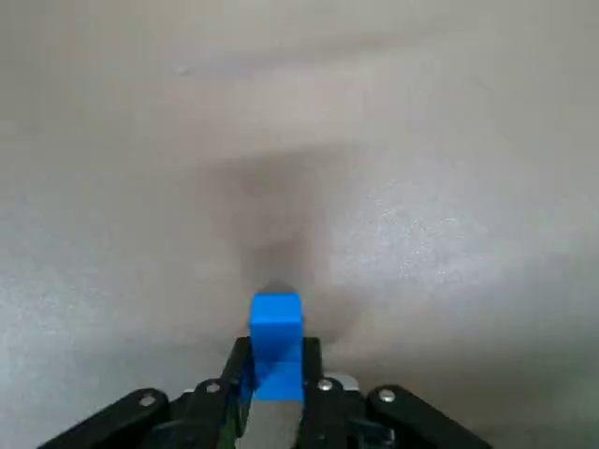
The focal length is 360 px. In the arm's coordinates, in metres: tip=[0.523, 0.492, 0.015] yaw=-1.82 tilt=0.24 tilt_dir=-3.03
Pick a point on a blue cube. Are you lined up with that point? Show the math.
Blue cube: at (278, 341)
Going straight down, the gripper lands at: (280, 352)
Offset right in the image ≈ -0.001 m
Offset up in the image ≈ 0.014 m
Image right, in the arm's axes = (cos(yaw), sin(yaw)) = (cos(-1.82), sin(-1.82)) = (-0.247, -0.969)
Image up, in the arm's axes = (-sin(yaw), cos(yaw)) = (0.969, -0.247)
Move = offset right × image right + offset up × image up = -0.001 × (-0.247, -0.969) + 0.014 × (0.969, -0.247) = (0.014, -0.002) m
Goal = tip + move = (0.523, 0.492) + (0.014, -0.002) = (0.537, 0.490) m
Distance to move = √(0.014² + (-0.002)²) = 0.014 m
Lined up (within 0.02 m)? 0.014 < 0.02, so yes
